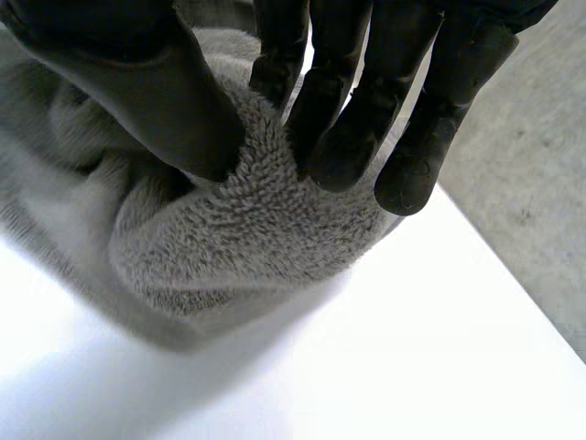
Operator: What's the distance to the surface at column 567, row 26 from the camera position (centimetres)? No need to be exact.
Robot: Roughly 52 cm
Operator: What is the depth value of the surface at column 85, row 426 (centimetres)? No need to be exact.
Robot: Roughly 17 cm
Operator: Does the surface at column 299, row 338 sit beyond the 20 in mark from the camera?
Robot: No
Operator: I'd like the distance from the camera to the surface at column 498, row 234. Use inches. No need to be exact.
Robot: Roughly 24 in
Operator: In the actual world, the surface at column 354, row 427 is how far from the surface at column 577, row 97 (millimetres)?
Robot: Roughly 569 mm
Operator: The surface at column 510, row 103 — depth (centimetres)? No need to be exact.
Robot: Roughly 58 cm
